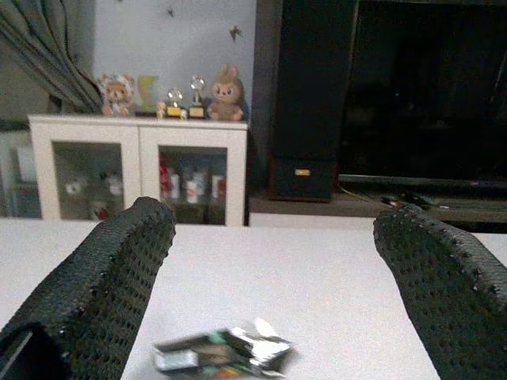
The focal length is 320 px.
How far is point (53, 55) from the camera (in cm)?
118.0
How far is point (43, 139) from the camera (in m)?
1.006
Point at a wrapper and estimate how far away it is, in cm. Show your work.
Location: (223, 351)
Endpoints: (153, 350), (292, 347)
Apparent span = sqrt((292 - 153)**2 + (350 - 347)**2) = 139 px
True span ~ 13.6 cm
Depth = focal length * true span / apparent span = 320 * 13.6 / 139 = 31.3 cm
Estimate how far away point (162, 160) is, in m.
1.055
